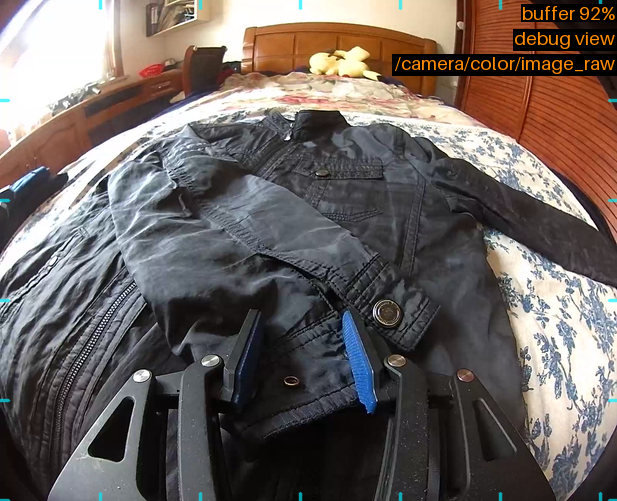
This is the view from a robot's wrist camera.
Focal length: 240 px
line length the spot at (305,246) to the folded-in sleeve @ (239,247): 4.3 cm.
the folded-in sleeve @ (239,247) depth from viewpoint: 15.5 cm.
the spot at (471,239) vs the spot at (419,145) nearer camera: The spot at (471,239).
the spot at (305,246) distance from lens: 15.4 cm.
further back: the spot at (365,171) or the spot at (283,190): The spot at (365,171).
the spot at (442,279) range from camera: 14.4 cm.
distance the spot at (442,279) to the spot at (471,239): 6.8 cm.
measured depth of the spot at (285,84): 111.0 cm.
